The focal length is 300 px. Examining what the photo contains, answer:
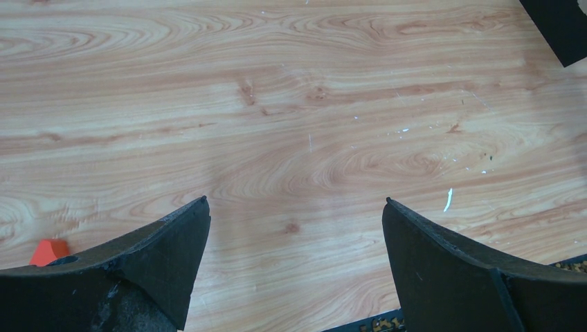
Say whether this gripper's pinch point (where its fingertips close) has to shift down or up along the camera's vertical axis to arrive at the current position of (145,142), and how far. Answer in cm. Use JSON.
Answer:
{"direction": "up", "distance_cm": 4.7}

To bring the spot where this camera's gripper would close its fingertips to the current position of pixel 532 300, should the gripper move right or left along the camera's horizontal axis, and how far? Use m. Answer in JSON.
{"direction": "right", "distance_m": 0.045}

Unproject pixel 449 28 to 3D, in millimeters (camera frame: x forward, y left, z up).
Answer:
(445, -226, 212)

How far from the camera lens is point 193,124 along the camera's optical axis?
343 millimetres

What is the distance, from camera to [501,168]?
0.413m

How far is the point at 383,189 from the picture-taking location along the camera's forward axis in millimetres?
372

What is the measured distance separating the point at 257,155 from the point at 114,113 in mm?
164

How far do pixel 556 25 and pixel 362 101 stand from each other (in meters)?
0.350

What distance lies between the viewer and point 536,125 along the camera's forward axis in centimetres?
44.0

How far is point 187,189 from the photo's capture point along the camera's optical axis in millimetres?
328

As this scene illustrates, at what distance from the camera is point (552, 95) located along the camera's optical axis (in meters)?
0.458

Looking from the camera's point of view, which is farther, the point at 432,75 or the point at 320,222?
the point at 432,75

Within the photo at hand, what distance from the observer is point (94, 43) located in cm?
33.9

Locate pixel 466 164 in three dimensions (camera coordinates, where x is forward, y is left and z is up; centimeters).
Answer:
(40.3, -22.7, 0.6)

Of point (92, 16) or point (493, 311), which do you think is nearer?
point (493, 311)

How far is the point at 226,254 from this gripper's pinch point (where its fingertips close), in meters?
0.204

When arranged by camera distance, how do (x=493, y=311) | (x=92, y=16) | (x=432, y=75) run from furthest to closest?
(x=432, y=75), (x=92, y=16), (x=493, y=311)

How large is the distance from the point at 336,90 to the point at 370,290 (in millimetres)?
248

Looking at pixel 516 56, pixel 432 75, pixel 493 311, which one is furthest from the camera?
pixel 516 56

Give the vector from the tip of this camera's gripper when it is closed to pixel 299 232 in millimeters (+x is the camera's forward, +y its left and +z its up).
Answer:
(193, -2, -55)

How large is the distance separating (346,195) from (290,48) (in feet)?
0.659

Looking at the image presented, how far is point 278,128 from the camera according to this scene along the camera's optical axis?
1.186 feet

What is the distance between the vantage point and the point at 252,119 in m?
0.357

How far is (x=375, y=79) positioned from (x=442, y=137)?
12.1cm

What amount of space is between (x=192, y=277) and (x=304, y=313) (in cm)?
23.8

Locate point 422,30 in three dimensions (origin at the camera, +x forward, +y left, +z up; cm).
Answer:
(43.3, -18.1, 20.3)

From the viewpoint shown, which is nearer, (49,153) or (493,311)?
(493,311)
